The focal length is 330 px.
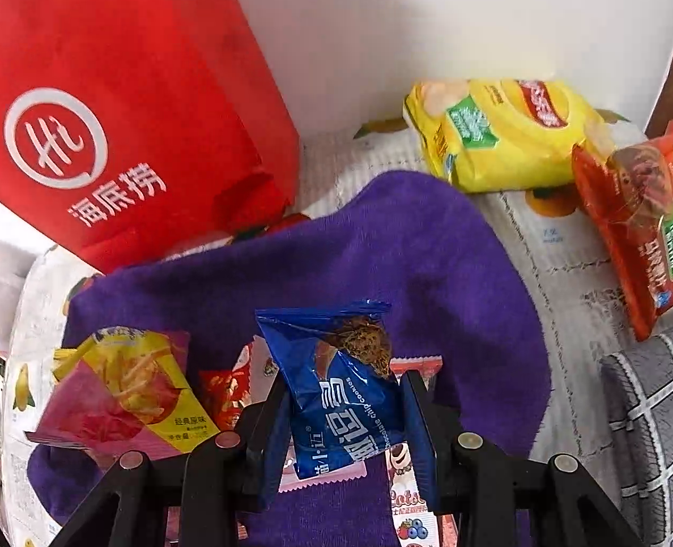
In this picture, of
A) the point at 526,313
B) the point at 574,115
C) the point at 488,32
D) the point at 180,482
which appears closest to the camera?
the point at 180,482

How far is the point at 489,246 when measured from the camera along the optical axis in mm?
150

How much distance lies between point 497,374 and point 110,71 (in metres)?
0.229

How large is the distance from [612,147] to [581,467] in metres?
0.236

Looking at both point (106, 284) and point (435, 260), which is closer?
point (435, 260)

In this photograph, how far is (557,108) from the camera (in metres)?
0.187

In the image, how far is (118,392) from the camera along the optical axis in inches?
5.01

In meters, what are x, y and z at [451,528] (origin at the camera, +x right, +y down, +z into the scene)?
(0.046, 0.102, 0.096)

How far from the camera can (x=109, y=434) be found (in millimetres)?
117

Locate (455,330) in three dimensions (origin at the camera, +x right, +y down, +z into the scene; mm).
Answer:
(57, 27, 149)

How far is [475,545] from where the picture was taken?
0.041 metres

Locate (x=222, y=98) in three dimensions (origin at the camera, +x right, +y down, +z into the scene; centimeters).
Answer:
(-6.0, -9.2, 14.6)

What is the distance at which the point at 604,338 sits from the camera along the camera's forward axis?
0.148 meters

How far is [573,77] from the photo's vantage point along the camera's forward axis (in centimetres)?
22.8

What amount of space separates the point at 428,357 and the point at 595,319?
115mm

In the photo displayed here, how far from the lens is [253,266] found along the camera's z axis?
20.4cm

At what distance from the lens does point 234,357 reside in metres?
0.197

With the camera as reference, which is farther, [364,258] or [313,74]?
[313,74]

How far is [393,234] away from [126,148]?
0.167 m

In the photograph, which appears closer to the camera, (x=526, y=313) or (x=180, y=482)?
(x=180, y=482)

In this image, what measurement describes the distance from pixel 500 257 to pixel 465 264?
0.019m

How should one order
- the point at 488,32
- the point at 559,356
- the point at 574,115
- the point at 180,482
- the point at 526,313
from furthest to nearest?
1. the point at 488,32
2. the point at 574,115
3. the point at 559,356
4. the point at 526,313
5. the point at 180,482

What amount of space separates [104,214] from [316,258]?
16.8 cm
